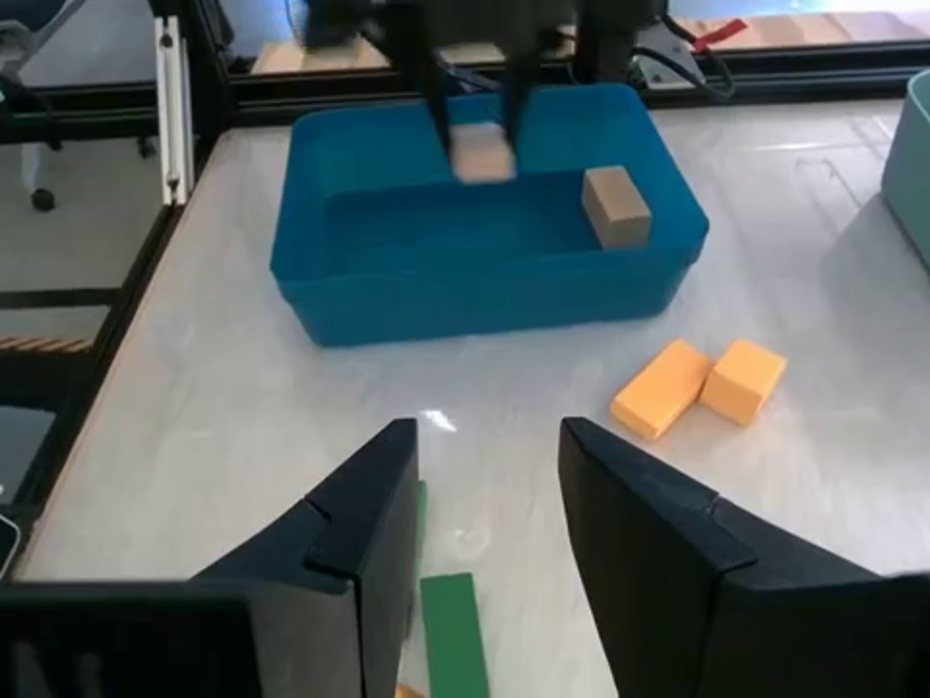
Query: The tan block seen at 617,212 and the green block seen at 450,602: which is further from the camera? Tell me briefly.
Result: Farther: the tan block
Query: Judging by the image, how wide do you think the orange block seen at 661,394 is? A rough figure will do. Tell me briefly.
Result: Probably around 29 millimeters.
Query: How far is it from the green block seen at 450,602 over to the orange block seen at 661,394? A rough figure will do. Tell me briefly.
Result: Straight line: 159 millimeters.
